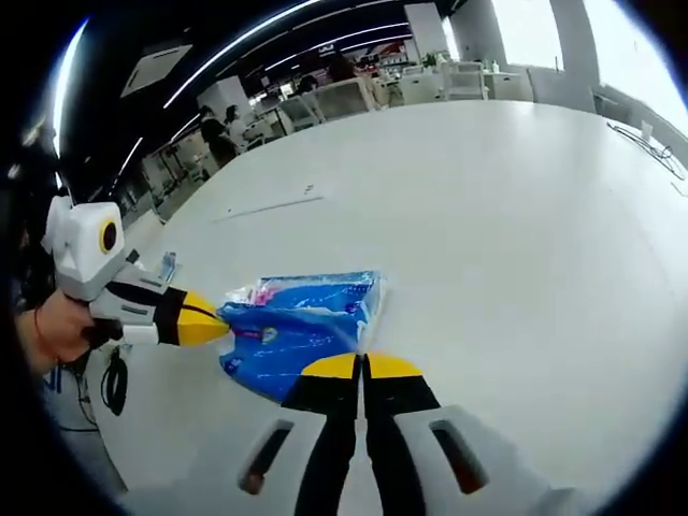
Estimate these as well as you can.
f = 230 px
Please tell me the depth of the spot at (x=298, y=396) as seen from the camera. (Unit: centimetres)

7 centimetres.

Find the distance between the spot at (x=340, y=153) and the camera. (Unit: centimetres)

45 centimetres.

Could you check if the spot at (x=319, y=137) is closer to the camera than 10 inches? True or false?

False.

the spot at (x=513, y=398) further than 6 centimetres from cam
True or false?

True.

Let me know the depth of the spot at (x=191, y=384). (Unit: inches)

6 inches.

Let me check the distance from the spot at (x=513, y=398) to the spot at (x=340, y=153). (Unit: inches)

19 inches.

